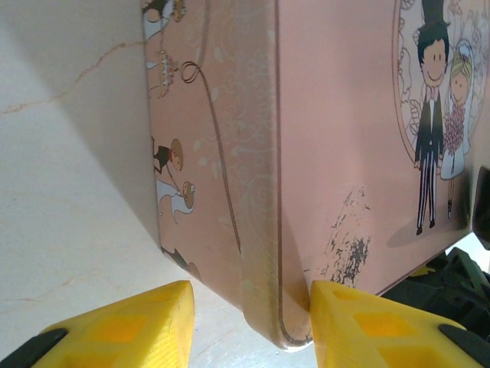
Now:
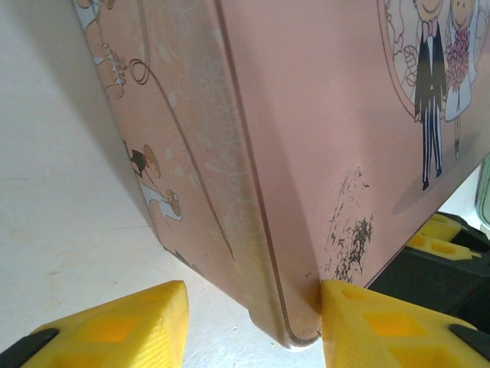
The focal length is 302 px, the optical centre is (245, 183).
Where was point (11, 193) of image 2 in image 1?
[118, 258]
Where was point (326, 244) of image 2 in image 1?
moved
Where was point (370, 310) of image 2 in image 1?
on the gripper
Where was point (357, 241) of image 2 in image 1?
moved
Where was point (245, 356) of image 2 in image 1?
out of view
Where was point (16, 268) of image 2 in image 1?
hidden
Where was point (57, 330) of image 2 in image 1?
on the gripper
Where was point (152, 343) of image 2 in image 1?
on the gripper
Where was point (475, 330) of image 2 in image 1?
on the gripper
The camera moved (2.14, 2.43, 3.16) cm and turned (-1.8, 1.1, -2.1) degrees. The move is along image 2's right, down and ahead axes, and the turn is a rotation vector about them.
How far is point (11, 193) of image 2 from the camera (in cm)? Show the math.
In image 1: (118, 258)
Lens distortion: small
Without the rotation = (118, 258) rotated by (1.8, -1.1, 2.1) degrees = (110, 244)
Parallax in x = 110 - 11 = 99 px
Pixels from centre = 110 - 245 = -135 px
Depth = (focal length × move right - pixels from centre × move ahead) / parallax = (302 × 2.14 - (-135) × 3.16) / 99 = (646.28 - (-426.6)) / 99 = 1072.88 / 99 = 10.8 cm
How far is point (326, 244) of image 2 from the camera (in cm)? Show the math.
In image 1: it moved, so can't triangulate
Estimated depth ≈ 8.7 cm
